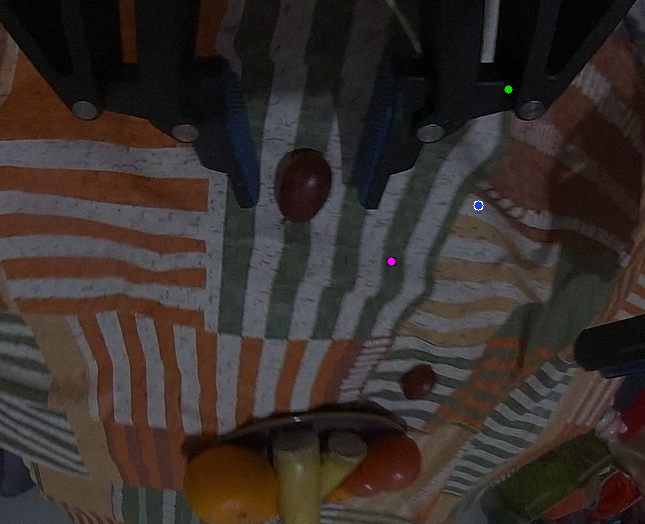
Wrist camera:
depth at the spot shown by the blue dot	14 centimeters
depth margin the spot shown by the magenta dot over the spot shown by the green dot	10 centimeters
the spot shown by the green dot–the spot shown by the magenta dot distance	10 centimeters
